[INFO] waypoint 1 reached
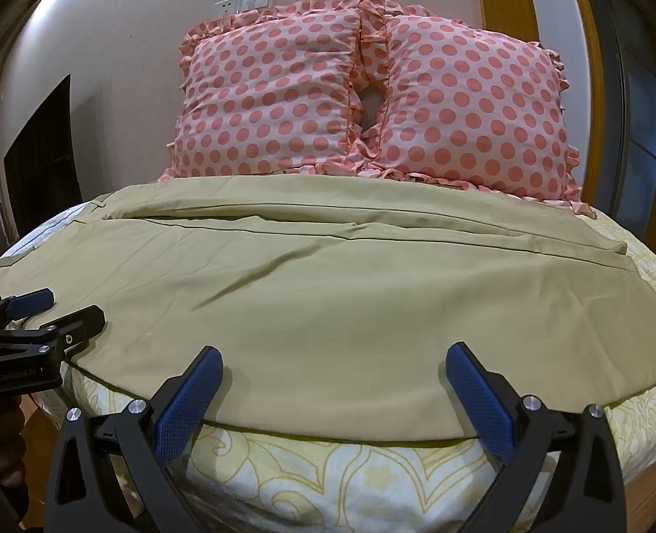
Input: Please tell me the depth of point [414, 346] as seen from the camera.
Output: 0.112 m
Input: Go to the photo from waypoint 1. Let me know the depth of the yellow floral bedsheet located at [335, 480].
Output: 0.067 m
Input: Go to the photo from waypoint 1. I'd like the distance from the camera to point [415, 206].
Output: 0.261 m
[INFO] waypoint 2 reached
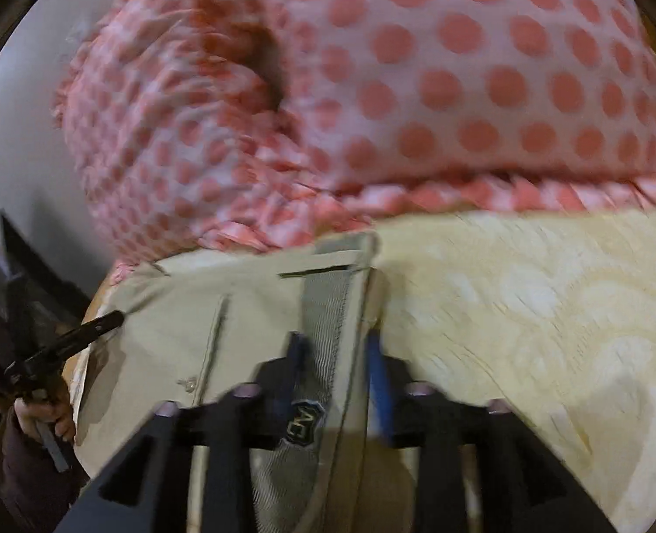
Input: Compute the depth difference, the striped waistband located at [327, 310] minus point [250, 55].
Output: -0.113 m
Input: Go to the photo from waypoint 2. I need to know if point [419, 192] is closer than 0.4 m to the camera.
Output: yes
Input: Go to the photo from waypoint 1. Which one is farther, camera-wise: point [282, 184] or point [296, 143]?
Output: point [296, 143]
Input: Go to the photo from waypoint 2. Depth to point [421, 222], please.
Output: 0.182 m
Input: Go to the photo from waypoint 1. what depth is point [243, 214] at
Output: 0.265 m
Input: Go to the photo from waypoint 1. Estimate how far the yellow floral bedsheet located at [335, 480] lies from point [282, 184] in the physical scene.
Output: 0.351 m
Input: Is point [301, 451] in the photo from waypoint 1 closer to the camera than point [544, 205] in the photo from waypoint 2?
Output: yes
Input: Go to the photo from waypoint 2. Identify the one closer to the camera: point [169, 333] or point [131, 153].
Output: point [169, 333]
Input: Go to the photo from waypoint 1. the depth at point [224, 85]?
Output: 0.444 m
